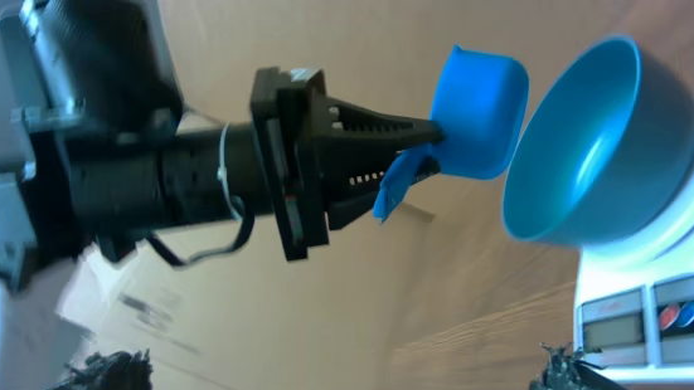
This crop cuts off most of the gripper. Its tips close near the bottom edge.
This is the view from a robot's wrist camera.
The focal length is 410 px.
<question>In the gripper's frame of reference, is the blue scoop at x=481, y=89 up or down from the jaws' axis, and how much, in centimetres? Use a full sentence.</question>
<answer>The tool-frame vertical offset from the gripper line to the blue scoop at x=481, y=89 comes out to 4.3 cm up.</answer>
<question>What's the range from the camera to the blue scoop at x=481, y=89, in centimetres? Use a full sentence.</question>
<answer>The estimated depth of the blue scoop at x=481, y=89 from the camera is 24.7 cm.</answer>
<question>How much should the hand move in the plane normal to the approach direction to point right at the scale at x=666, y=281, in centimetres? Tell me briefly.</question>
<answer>The gripper should go 20.9 cm right and 7.3 cm down.</answer>
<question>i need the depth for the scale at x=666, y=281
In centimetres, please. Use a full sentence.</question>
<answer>The range from the camera to the scale is 26.6 cm.</answer>
